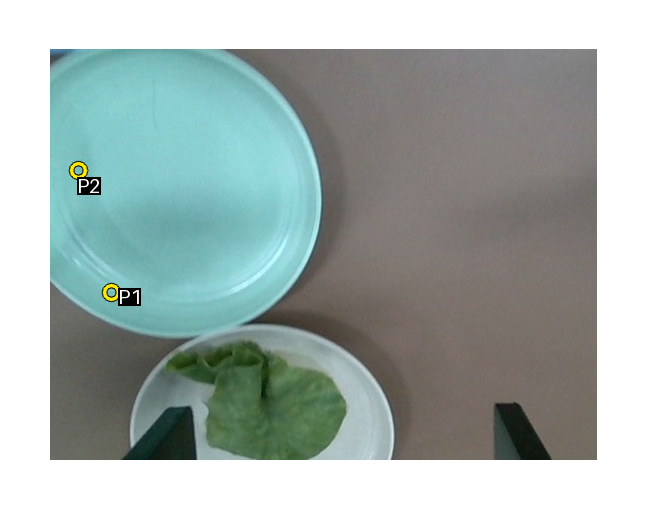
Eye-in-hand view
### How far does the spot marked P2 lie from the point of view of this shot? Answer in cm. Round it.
35 cm

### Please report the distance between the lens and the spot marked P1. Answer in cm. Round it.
37 cm

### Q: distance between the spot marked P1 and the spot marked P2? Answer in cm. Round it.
9 cm

